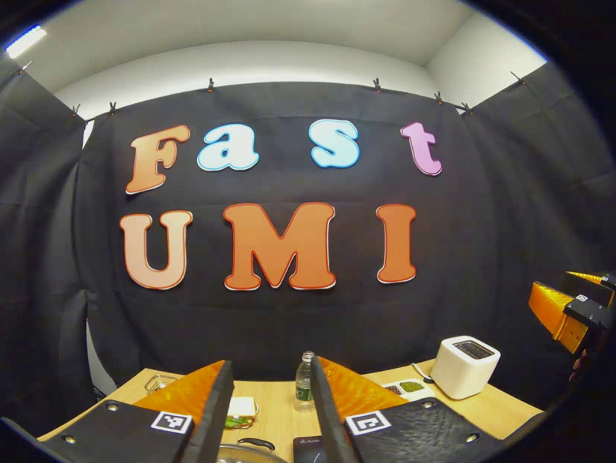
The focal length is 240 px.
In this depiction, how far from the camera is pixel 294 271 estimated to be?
0.67m

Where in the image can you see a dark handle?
(257, 442)

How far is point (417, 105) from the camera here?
78.4 centimetres

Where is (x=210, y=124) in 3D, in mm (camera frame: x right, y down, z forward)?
(-307, -411, 674)

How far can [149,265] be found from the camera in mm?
622

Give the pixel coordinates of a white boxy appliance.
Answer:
(464, 365)

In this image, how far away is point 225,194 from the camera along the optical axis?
0.67 metres

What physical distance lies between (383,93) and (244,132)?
1.936 ft

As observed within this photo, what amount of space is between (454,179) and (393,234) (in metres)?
0.35

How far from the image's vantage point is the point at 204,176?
0.66 meters

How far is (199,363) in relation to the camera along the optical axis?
0.62 m

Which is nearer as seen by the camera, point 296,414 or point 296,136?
point 296,414

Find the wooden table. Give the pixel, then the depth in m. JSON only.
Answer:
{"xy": [276, 408], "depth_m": 0.466}

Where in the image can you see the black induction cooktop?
[313,460]

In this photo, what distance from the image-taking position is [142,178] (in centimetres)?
62.9

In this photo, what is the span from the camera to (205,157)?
25.82 inches

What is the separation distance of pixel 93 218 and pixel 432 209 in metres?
1.17

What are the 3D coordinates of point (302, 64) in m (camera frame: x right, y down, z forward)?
(0.020, -0.826, 0.808)

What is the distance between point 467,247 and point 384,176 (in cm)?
39.6

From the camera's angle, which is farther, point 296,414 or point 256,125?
point 256,125

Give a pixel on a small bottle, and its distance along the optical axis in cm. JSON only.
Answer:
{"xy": [303, 381], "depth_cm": 45.5}
